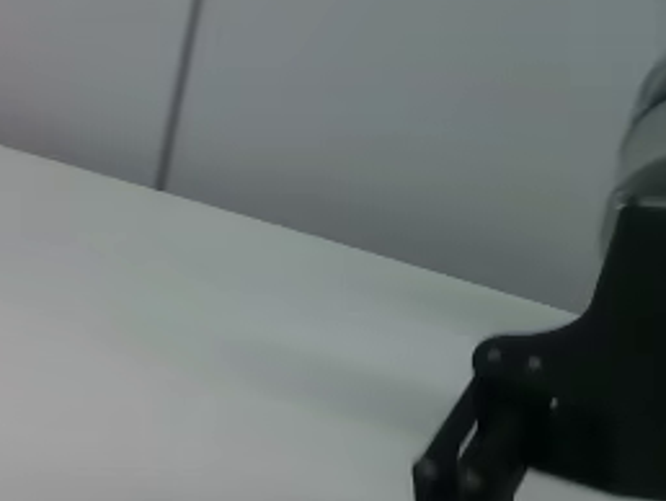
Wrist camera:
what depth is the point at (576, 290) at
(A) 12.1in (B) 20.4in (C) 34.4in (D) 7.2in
(C) 34.4in
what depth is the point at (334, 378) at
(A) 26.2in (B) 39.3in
(A) 26.2in
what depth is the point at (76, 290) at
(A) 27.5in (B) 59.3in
(A) 27.5in
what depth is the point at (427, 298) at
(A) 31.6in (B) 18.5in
(A) 31.6in
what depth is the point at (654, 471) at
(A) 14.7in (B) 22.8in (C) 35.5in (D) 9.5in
(A) 14.7in
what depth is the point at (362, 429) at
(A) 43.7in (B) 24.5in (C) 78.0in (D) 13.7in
(B) 24.5in
